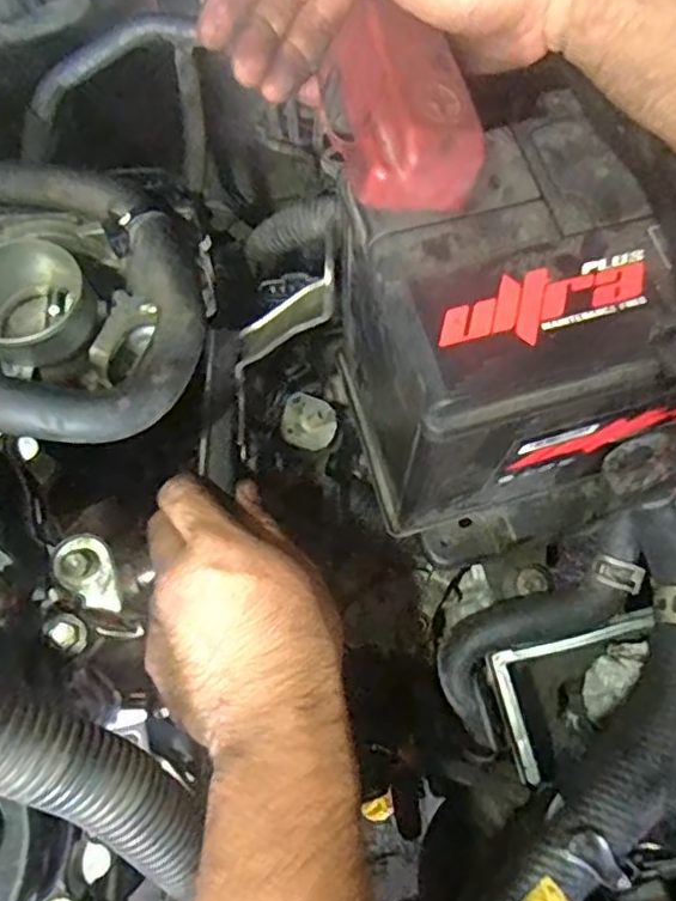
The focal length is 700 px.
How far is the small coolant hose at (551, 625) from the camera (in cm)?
39.5
